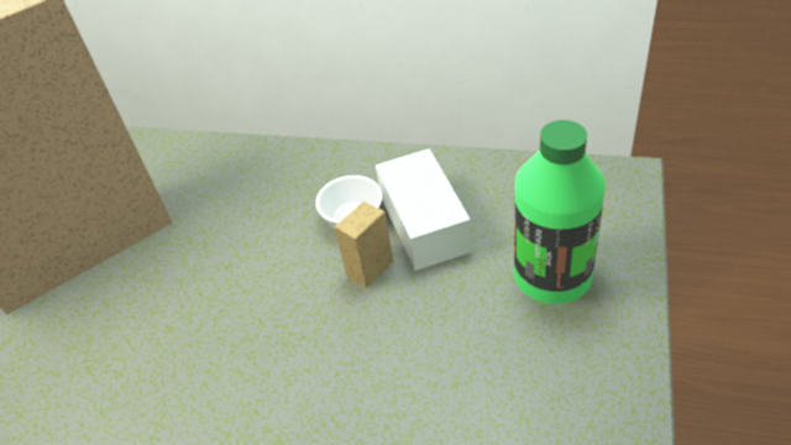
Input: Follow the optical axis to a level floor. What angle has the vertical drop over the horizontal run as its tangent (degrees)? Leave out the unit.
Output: 46
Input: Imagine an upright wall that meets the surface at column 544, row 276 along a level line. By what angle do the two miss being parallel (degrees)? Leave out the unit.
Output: 0
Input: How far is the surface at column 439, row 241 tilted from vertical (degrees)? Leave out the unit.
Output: 0
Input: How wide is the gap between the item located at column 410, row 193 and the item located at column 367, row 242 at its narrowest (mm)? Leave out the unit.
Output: 13
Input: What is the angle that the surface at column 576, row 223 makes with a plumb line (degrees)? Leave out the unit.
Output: 0
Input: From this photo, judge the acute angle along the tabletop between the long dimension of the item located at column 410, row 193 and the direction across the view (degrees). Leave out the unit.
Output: 72
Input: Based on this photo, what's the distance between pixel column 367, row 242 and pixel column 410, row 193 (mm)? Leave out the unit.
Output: 65
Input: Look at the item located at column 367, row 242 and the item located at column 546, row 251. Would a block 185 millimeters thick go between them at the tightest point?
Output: nope
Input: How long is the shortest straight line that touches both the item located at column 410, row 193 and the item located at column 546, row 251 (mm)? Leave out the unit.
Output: 37
